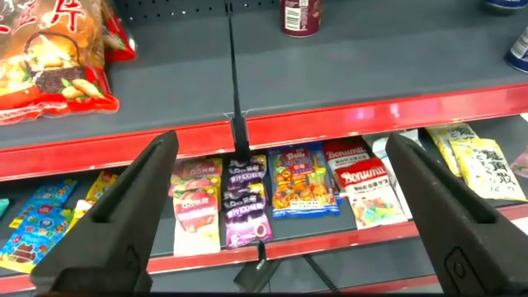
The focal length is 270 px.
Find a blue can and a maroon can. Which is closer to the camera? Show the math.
Blue can: pixel (517, 53), depth ≈ 34.7 cm
Maroon can: pixel (307, 25), depth ≈ 42.3 cm
Compare the depths: 34.7 < 42.3
Closer: blue can
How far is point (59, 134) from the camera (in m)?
0.333
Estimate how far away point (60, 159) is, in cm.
34.1
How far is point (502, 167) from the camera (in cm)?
70.2
